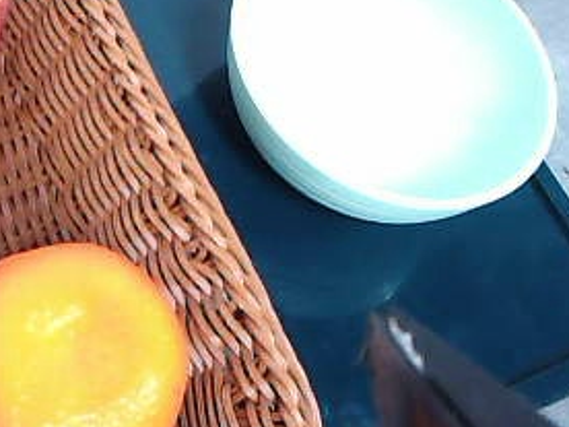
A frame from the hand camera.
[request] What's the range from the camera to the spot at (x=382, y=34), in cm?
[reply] 43.8 cm
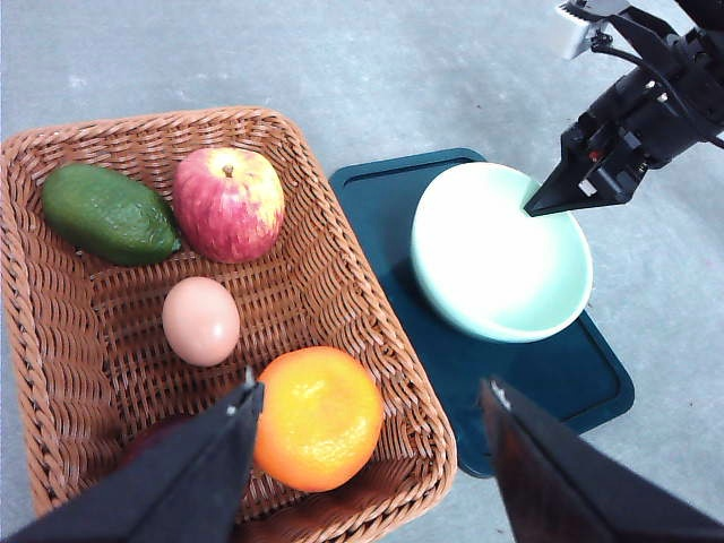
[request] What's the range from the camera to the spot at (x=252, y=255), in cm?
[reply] 34.7 cm
